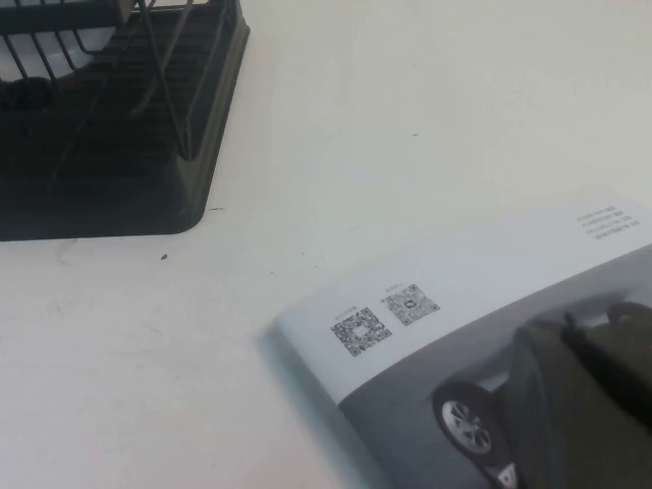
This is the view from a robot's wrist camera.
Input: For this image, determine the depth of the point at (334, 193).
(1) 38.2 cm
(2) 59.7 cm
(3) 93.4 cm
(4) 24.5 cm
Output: 1
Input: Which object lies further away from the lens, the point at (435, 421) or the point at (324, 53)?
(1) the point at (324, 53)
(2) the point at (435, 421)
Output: 1
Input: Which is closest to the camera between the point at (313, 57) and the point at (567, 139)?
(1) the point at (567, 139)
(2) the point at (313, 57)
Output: 1
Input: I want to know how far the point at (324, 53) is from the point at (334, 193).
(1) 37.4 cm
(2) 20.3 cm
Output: 2
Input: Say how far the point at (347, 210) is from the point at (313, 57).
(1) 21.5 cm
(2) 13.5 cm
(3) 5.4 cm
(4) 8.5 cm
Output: 1
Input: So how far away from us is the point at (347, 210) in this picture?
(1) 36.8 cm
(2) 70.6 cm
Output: 1
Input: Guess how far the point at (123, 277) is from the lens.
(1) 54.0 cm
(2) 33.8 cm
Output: 2
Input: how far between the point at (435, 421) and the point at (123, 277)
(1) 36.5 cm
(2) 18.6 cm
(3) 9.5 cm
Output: 2
